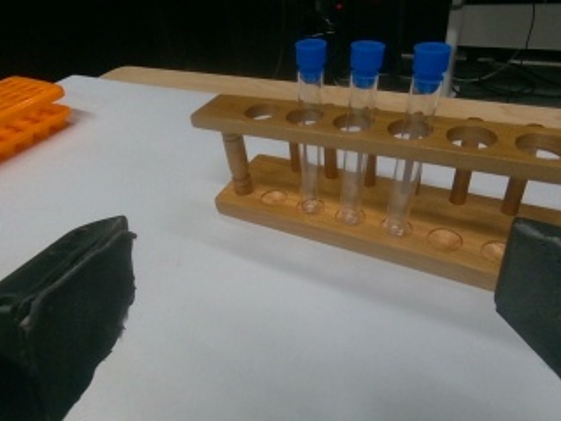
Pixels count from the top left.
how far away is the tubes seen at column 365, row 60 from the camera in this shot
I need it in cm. 18.7
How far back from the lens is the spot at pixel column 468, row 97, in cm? 167.7
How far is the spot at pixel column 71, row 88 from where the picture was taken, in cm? 58.0
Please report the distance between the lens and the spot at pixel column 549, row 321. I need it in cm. 7.5
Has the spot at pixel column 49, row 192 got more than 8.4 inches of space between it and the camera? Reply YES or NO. YES
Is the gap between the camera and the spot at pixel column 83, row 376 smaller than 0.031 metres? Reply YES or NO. NO
